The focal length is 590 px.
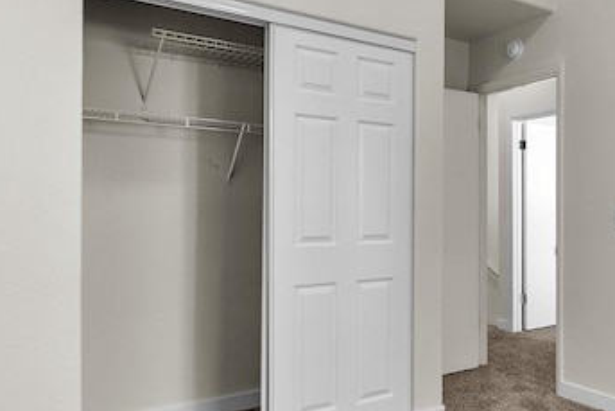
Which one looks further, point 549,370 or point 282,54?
point 549,370

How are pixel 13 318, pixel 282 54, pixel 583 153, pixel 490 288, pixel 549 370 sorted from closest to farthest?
pixel 13 318 → pixel 282 54 → pixel 583 153 → pixel 549 370 → pixel 490 288

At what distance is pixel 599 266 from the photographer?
315 cm

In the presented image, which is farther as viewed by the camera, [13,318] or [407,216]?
[407,216]

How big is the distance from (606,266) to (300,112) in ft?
6.28

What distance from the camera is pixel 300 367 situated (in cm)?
274

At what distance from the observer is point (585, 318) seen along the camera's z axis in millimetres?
3253

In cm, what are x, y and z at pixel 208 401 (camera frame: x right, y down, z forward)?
(-51, 106, 341)

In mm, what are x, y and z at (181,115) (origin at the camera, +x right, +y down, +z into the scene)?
(-645, -484, 3278)

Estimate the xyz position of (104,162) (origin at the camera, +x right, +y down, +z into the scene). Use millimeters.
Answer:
(-973, -220, 3117)

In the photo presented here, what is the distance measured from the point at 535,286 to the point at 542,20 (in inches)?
100

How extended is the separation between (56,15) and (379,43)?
139cm

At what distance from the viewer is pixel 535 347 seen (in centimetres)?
450

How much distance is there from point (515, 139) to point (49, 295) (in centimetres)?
398

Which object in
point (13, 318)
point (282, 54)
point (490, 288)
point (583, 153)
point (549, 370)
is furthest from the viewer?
point (490, 288)

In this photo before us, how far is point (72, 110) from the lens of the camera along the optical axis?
2.25 m

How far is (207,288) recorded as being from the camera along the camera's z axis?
340cm

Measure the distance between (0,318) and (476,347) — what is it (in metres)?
2.96

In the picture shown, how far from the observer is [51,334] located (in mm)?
2247

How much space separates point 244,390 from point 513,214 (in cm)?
277

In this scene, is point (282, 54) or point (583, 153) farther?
point (583, 153)

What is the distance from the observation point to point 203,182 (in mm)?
3358

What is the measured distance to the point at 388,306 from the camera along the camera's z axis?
9.65ft
